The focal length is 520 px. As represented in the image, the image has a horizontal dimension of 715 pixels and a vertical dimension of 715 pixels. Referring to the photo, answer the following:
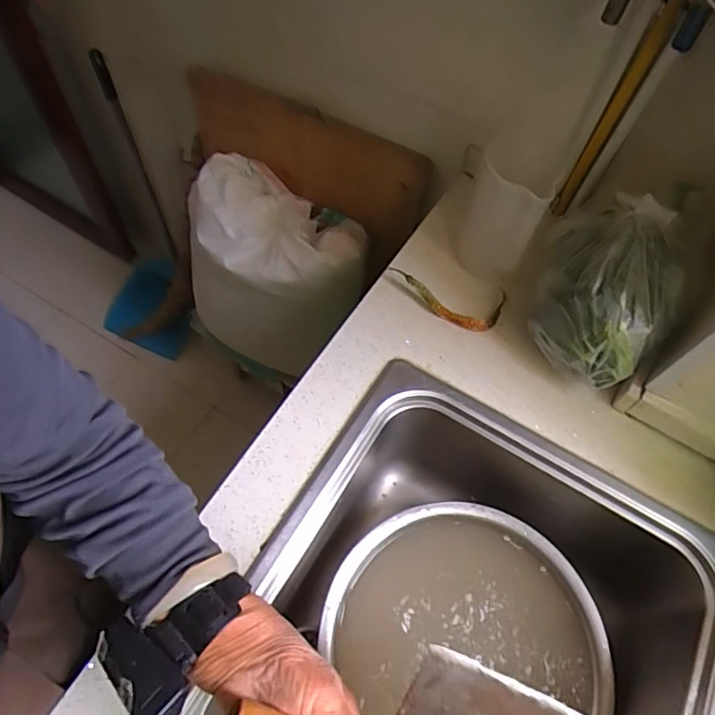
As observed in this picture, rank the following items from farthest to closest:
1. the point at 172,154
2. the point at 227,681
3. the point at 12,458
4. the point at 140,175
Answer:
the point at 140,175 > the point at 172,154 > the point at 227,681 > the point at 12,458

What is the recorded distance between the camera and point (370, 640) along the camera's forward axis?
595 millimetres

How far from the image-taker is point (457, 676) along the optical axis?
0.36 meters

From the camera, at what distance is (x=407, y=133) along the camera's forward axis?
0.97 metres

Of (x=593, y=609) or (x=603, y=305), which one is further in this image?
(x=593, y=609)

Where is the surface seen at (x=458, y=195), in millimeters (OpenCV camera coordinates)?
(149, -239, 763)

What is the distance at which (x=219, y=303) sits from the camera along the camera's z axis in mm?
1016

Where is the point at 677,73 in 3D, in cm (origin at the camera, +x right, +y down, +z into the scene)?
(33.5, -29.7, 54.2)

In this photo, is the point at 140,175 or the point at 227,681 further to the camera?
the point at 140,175

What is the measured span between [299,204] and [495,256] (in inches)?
16.80

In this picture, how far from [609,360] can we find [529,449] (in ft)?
0.44

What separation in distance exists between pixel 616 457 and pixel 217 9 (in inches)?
33.42

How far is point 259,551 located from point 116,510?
196 millimetres

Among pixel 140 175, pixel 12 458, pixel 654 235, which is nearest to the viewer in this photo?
pixel 12 458

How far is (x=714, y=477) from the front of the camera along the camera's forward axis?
595 mm

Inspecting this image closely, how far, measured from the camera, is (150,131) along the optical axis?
1.10 meters

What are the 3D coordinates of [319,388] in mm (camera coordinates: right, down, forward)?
(-44, 37, 608)

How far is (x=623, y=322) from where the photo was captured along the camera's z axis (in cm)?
53.6

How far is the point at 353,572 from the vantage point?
23.94 inches

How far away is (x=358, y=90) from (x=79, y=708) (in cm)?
88.4

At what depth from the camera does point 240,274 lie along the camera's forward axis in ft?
2.93

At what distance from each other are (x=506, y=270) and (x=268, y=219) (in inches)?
17.49

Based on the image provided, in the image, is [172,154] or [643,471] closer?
[643,471]
